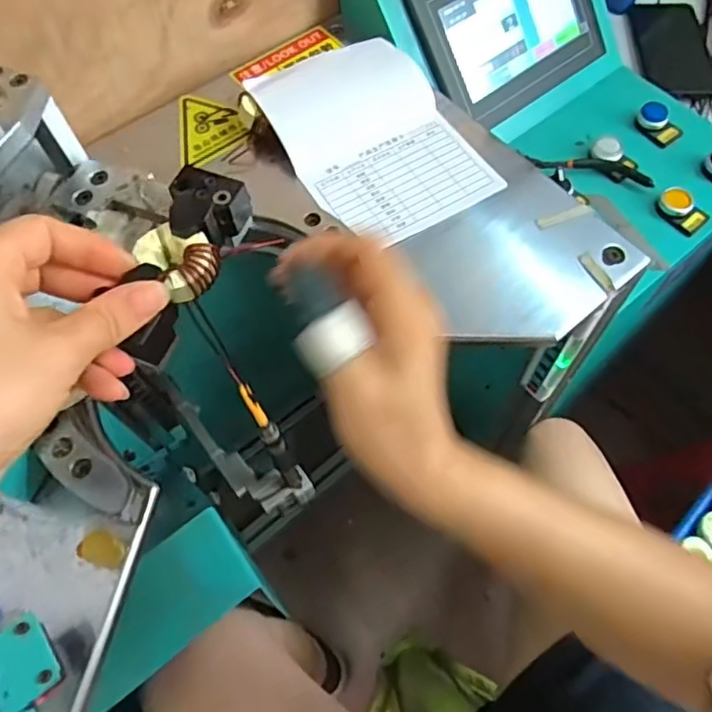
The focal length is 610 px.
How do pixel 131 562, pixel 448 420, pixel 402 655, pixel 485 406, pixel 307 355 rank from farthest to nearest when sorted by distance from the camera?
pixel 402 655 > pixel 485 406 > pixel 131 562 > pixel 448 420 > pixel 307 355

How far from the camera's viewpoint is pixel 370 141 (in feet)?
1.58

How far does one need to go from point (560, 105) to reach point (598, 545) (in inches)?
17.71

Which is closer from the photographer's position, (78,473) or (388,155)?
(78,473)

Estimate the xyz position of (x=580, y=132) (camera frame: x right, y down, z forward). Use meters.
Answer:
(0.231, -0.230, 0.600)

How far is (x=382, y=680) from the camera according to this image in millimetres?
1007

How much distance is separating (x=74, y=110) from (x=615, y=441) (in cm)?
122.4

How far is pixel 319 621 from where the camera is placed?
117.3 centimetres

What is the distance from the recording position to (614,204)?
1.821 ft

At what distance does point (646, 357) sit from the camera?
1158 millimetres

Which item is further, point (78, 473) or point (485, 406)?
point (485, 406)

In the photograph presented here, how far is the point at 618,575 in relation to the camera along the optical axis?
33.1 centimetres

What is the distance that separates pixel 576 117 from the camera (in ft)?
1.98

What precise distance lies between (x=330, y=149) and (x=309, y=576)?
89.9 cm

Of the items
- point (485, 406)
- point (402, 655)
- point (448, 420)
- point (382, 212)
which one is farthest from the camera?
point (402, 655)

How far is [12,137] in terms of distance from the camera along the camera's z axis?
306mm

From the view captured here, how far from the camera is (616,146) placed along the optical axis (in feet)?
1.86

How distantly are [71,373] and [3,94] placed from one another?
180 millimetres

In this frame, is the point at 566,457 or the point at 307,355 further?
the point at 566,457

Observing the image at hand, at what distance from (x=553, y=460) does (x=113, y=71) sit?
1.951 ft

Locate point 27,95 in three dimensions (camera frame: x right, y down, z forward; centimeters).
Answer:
(-17.3, -13.8, 31.4)

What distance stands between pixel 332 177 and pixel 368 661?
976 mm

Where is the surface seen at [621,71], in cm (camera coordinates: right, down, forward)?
(29.5, -31.6, 63.9)
